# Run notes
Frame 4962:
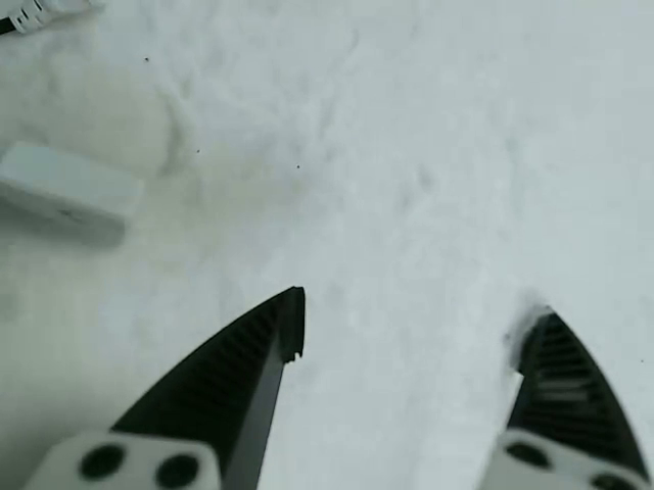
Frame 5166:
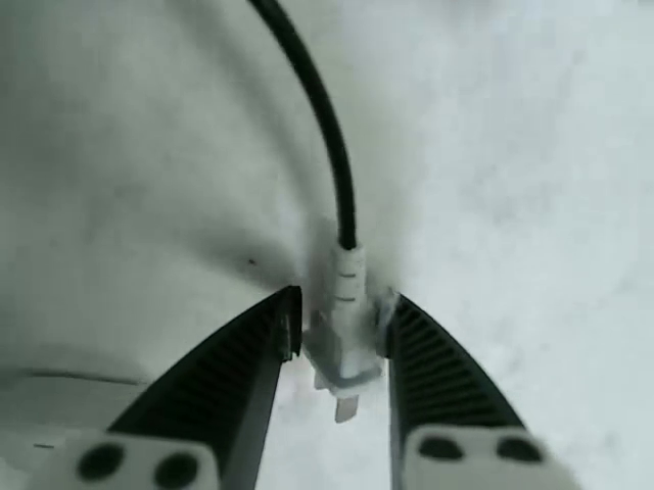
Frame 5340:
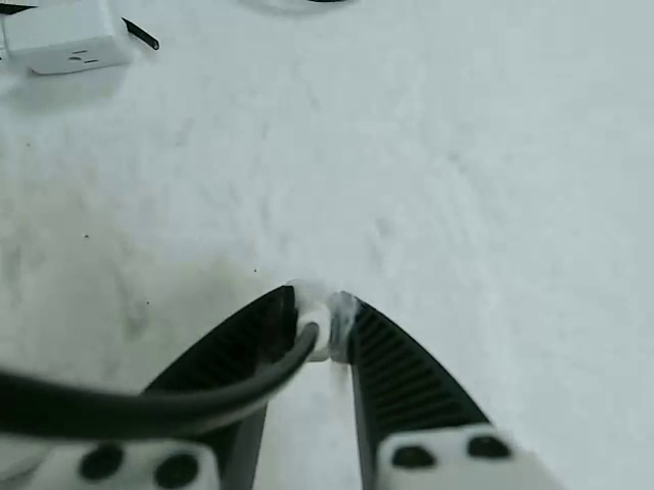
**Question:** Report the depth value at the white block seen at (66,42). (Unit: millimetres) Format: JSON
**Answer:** {"value_mm": 210}

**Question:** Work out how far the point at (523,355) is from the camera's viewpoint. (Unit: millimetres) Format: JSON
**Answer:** {"value_mm": 193}

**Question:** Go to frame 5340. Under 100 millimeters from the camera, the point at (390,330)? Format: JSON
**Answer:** {"value": false}

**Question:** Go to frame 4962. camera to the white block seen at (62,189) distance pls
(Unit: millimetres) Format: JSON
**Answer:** {"value_mm": 203}

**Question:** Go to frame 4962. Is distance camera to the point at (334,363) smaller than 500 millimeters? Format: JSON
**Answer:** {"value": true}

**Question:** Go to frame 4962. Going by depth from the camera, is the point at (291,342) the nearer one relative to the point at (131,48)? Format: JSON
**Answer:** {"value": true}

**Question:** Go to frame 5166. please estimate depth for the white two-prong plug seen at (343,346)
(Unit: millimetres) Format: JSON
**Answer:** {"value_mm": 116}

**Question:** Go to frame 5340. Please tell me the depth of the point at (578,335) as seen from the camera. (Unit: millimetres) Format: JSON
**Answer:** {"value_mm": 193}

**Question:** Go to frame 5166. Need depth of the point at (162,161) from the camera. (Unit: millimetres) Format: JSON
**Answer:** {"value_mm": 106}

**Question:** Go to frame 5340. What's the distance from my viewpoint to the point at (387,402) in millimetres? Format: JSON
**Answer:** {"value_mm": 93}

